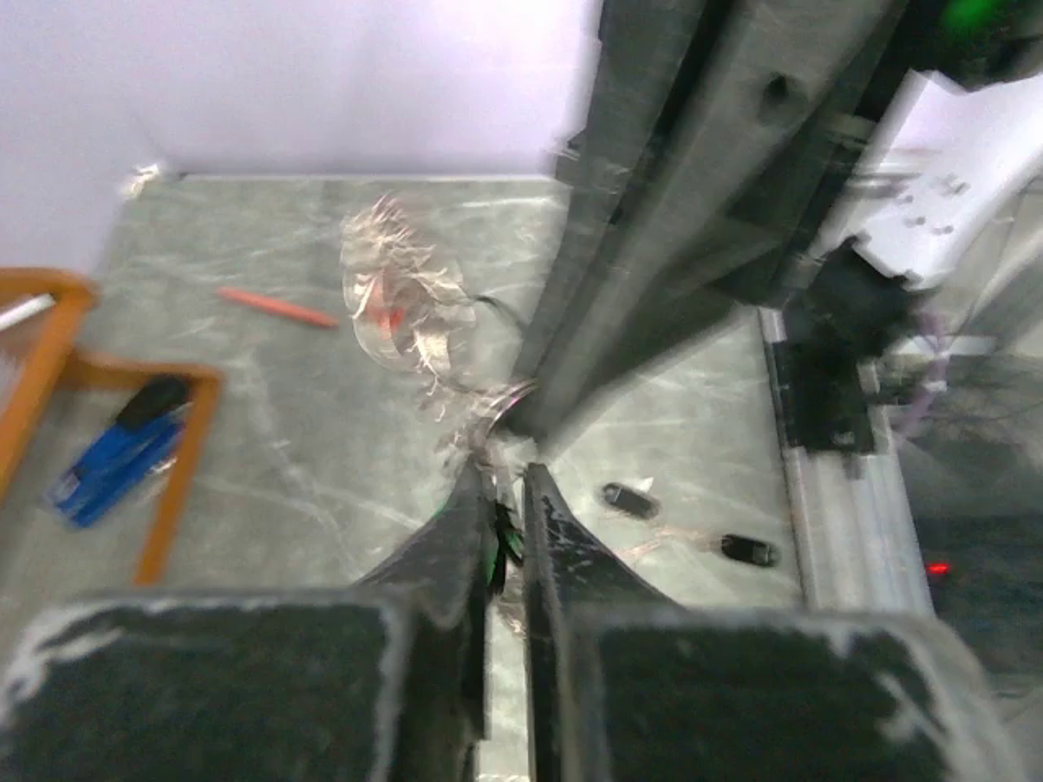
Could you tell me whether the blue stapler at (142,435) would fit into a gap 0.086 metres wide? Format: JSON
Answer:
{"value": true}
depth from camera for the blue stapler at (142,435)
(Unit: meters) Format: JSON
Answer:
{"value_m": 0.556}
